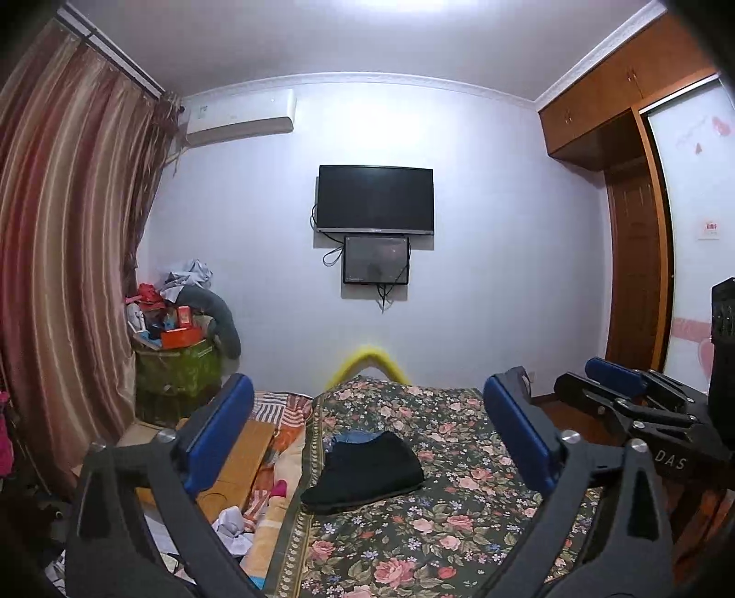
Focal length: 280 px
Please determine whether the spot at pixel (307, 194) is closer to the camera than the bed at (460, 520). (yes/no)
No

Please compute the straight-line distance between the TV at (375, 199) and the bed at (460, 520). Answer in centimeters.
162.0 centimeters

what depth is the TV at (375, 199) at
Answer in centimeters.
164.6 centimeters

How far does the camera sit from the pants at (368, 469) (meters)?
0.553 meters

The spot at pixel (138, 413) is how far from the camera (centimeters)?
125.5 centimeters

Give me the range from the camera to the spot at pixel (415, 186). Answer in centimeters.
165.6 centimeters

